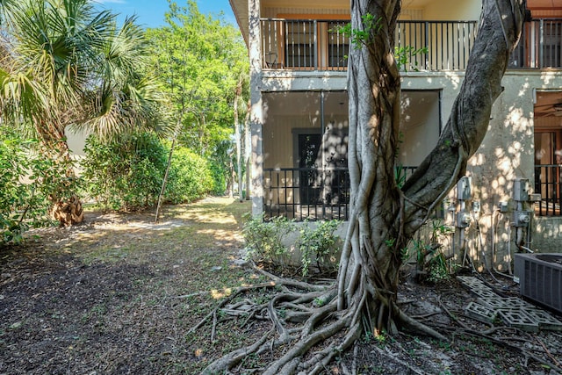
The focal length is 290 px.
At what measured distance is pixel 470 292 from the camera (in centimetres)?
437

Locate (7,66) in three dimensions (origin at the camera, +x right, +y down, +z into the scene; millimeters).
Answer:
(-5305, -2350, 5535)

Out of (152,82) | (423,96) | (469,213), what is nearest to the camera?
(469,213)

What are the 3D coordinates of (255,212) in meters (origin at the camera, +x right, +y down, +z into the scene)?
(-0.48, 0.47, 5.26)

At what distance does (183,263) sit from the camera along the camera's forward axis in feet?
16.4

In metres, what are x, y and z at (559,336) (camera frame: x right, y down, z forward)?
(3.18, 1.70, 3.25)

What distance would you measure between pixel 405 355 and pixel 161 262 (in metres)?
4.08

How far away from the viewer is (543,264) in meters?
3.83

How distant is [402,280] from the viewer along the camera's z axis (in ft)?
15.3

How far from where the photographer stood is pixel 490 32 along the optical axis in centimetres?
260

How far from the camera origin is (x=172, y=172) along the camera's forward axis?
1080 centimetres

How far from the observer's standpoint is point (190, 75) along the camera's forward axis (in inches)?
453

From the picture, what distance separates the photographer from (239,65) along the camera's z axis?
16.3 metres

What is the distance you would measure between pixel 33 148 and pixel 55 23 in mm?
2521

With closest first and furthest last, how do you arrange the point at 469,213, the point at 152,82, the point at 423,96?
the point at 469,213
the point at 423,96
the point at 152,82

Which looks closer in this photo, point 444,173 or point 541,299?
point 444,173

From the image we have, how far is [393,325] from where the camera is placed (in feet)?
9.09

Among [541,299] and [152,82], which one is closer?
[541,299]

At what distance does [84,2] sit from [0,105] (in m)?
2.91

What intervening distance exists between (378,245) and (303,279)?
207cm

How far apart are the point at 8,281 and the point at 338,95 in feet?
21.9

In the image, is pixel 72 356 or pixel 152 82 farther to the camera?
pixel 152 82

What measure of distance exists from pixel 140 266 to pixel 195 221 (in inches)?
163
